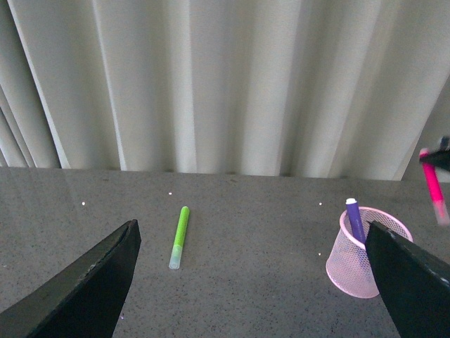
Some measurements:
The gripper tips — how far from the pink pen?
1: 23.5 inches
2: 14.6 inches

2

